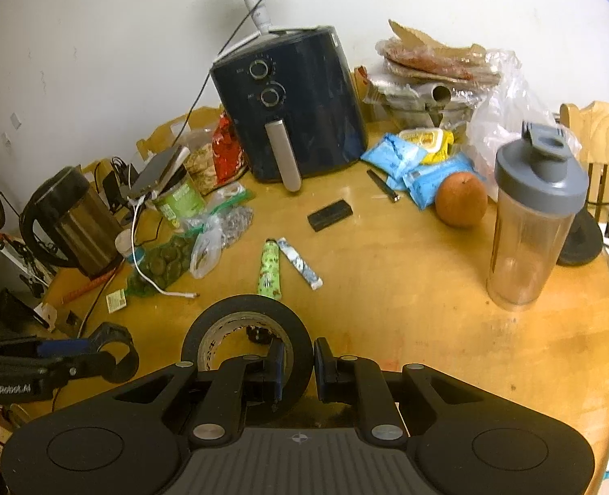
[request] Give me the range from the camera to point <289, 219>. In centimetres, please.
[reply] 53 centimetres
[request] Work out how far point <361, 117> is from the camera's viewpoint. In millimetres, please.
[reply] 564 millimetres
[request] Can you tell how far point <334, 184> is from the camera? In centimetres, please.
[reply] 57 centimetres
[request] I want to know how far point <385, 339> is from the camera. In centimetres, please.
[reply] 32 centimetres
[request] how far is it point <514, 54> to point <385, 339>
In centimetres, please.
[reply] 55 centimetres
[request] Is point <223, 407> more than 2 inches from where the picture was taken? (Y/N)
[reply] Y
